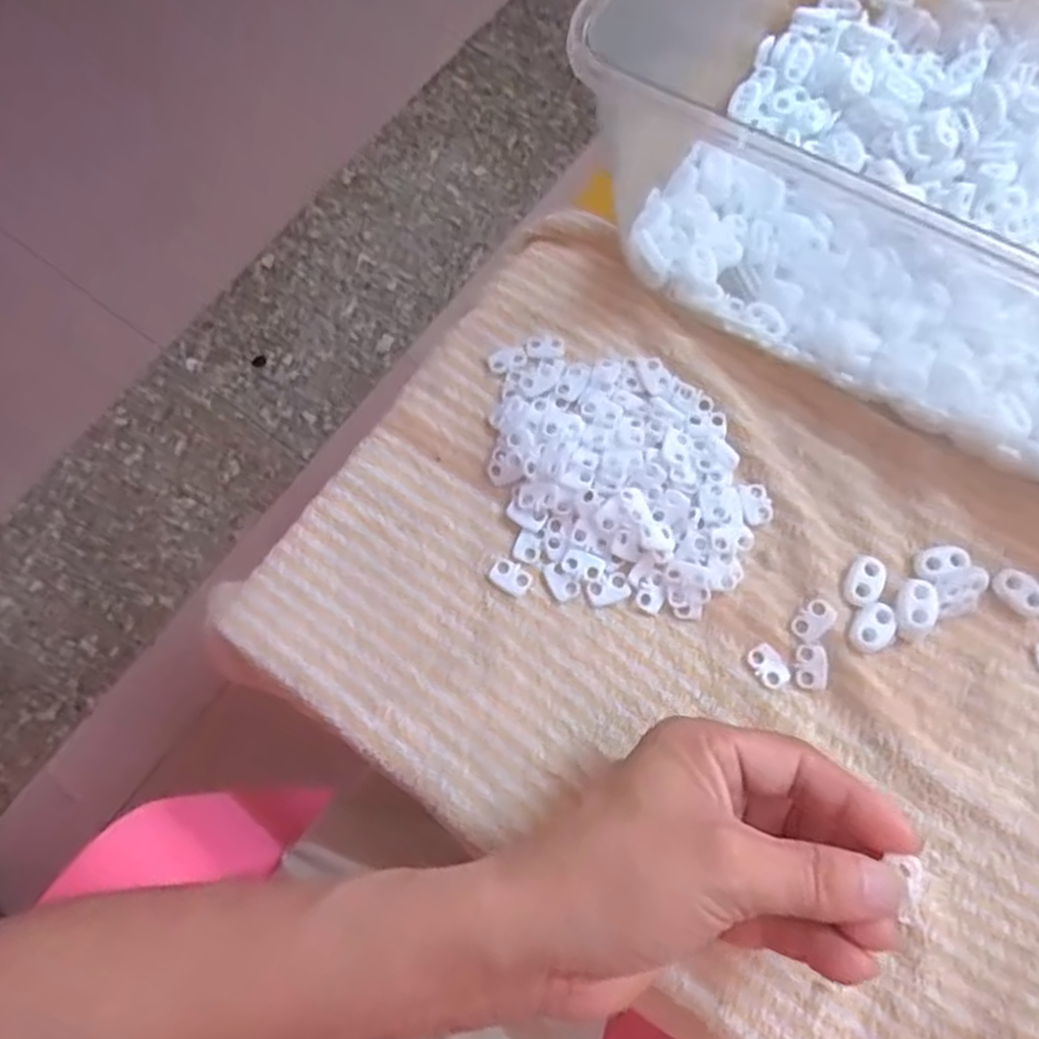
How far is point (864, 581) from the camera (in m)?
0.338
